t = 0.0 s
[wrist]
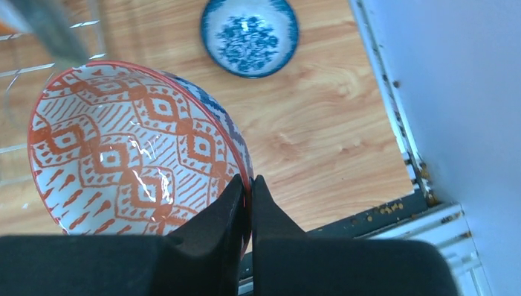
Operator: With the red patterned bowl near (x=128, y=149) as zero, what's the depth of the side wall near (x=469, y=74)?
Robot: The side wall near (x=469, y=74) sits 7.4 inches further back.
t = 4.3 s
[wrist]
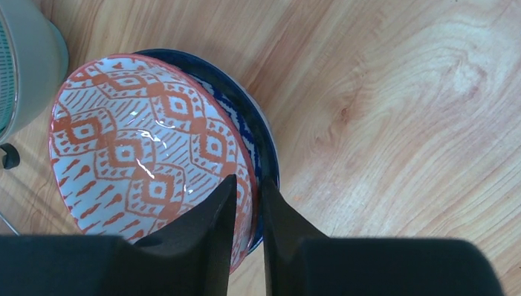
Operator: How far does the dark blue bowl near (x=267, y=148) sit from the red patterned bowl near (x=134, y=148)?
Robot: Around 3.1 inches, point to point.
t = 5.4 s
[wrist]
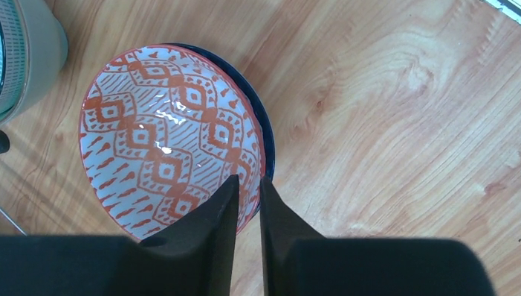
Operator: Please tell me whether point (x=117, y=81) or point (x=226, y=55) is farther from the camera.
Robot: Point (x=226, y=55), it's more distant.
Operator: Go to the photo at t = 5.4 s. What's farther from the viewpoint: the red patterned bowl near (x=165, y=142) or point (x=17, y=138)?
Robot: Point (x=17, y=138).
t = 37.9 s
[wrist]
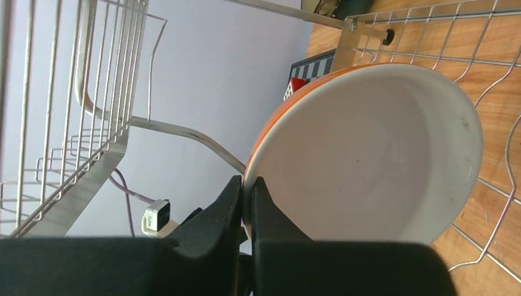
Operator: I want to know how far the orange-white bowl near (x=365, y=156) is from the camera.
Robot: About 7.1 inches from the camera.
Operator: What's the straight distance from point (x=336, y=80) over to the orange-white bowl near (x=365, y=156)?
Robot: Around 2.5 inches.
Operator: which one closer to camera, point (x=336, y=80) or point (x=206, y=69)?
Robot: Point (x=336, y=80) is closest.
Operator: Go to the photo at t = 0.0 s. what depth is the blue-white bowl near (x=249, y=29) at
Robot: The blue-white bowl near (x=249, y=29) sits about 16.6 inches away.
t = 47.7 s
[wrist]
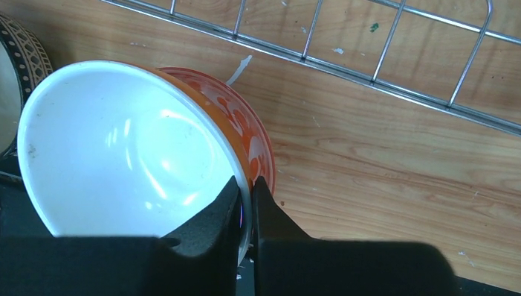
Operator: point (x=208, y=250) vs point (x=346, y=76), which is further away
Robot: point (x=346, y=76)
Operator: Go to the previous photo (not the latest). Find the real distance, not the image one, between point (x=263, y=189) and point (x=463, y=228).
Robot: Somewhere around 9.9 inches.
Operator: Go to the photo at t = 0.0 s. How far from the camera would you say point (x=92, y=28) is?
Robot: Roughly 16.0 inches from the viewpoint.
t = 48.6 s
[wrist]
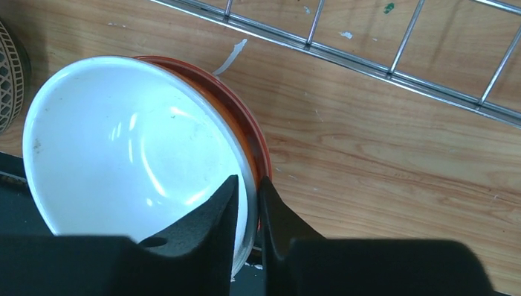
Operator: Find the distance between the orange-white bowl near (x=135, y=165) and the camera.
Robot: The camera is 7.3 inches from the orange-white bowl near (x=135, y=165).
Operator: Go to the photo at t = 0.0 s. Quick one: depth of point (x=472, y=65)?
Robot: 14.1 inches or so.
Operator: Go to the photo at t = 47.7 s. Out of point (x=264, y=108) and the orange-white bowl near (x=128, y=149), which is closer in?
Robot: Should be the orange-white bowl near (x=128, y=149).
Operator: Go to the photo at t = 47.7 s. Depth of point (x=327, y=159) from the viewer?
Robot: The depth is 8.9 inches.
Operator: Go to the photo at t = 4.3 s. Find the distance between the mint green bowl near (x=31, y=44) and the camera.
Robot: The camera is 7.3 inches from the mint green bowl near (x=31, y=44).
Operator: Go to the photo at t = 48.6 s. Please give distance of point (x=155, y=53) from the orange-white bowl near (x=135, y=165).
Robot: The distance is about 2.9 inches.
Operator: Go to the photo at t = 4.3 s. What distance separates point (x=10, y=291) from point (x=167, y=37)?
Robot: Close to 7.8 inches.
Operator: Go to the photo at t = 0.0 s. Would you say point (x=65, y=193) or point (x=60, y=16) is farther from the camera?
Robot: Point (x=60, y=16) is more distant.
